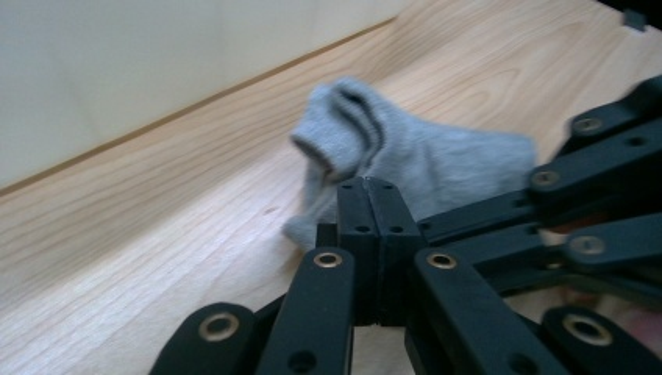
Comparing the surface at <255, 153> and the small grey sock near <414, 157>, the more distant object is the surface at <255, 153>.
